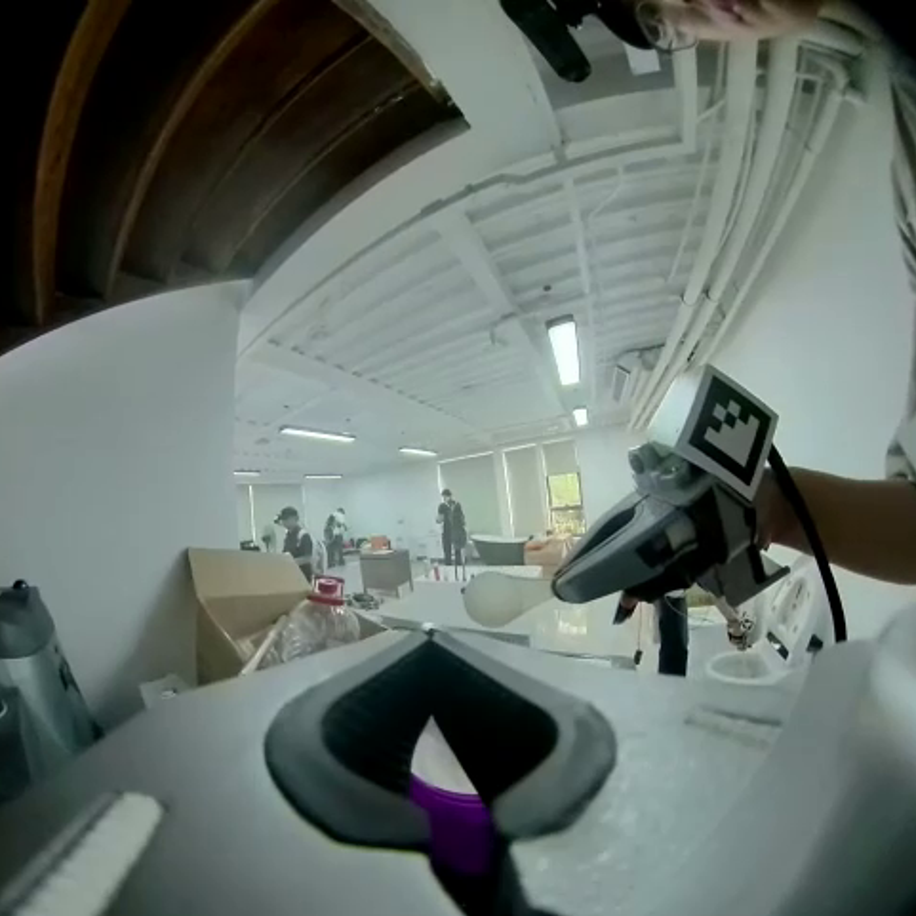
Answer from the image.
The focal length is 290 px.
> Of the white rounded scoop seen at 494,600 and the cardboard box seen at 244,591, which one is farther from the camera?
It's the cardboard box.
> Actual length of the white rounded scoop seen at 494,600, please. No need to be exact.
It's 6 cm long.
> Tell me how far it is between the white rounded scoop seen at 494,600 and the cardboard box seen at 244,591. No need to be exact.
Roughly 122 cm.
